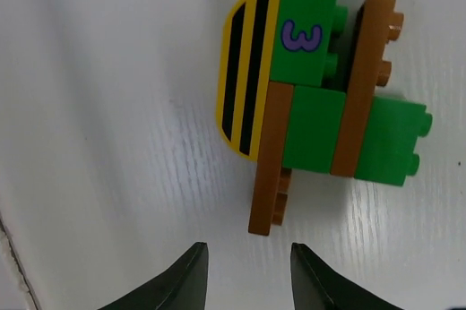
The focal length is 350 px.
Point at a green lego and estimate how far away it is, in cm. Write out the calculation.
Pixel: (316, 111)
Opposite edges: (307, 169), (320, 88)
Size in the image = sqrt((320 - 307)^2 + (169 - 88)^2) = 82 px
True size: about 3.0 cm
Distance from the camera = focal length * true size / size in the image = 350 * 3.0 / 82 = 12.8 cm
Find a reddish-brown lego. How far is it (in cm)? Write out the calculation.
Pixel: (272, 178)
Opposite edges: (265, 235), (285, 83)
Size in the image = sqrt((285 - 265)^2 + (235 - 83)^2) = 153 px
True size: about 6.2 cm
Distance from the camera = focal length * true size / size in the image = 350 * 6.2 / 153 = 14.2 cm
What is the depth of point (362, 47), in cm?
12.0
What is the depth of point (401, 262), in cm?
17.7
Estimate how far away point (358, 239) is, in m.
0.18
